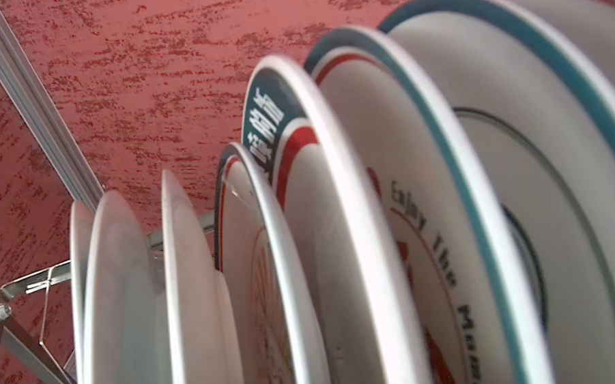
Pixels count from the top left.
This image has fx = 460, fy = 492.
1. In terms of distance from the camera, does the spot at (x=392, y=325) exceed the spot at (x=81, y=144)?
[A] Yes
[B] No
B
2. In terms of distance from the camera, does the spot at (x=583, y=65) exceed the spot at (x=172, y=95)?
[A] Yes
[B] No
B
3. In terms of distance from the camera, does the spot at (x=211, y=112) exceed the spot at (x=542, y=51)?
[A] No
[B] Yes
B
